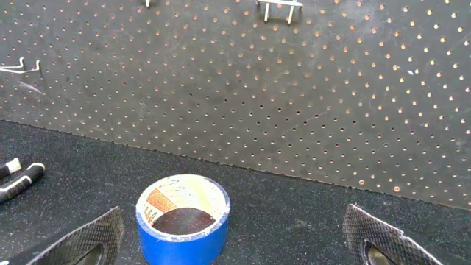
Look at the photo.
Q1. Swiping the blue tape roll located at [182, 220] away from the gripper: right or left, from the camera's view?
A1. Left.

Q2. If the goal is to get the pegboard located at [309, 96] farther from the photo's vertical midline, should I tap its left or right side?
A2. Left.

